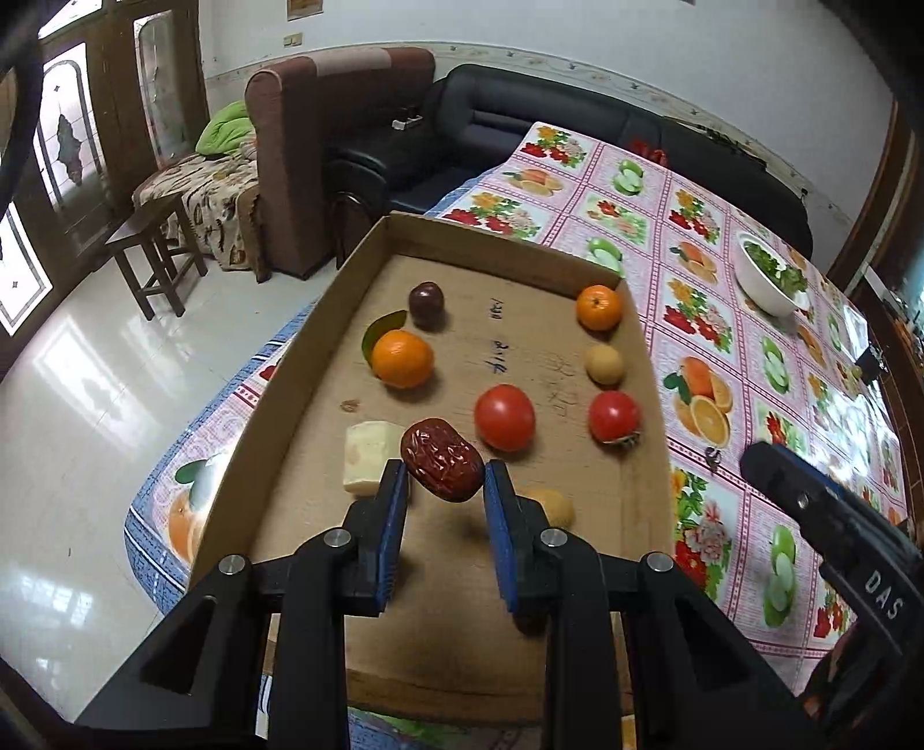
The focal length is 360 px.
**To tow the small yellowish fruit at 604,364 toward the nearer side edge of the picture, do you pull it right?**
yes

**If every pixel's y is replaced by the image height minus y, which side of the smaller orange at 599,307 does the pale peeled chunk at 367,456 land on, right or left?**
left

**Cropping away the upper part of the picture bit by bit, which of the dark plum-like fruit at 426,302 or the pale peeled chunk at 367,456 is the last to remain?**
the pale peeled chunk

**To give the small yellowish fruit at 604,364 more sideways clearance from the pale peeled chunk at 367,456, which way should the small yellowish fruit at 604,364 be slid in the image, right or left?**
right

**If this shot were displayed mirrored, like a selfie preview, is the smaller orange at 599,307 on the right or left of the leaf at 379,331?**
left

